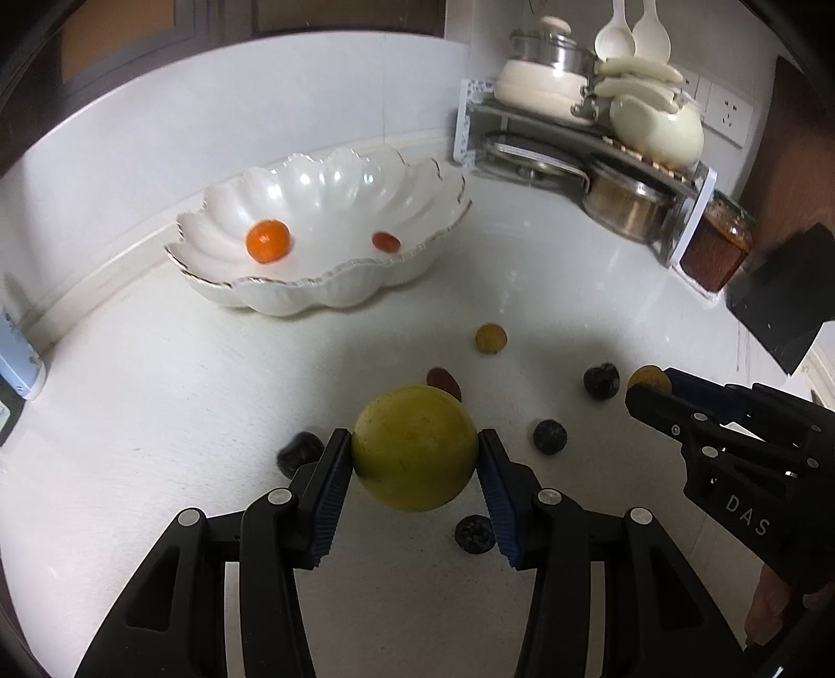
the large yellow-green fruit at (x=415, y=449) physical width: 1.7 inches
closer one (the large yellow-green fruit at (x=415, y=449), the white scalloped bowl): the large yellow-green fruit
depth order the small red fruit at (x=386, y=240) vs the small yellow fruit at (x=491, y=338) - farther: the small red fruit
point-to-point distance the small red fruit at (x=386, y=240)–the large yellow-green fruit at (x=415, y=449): 9.4 inches
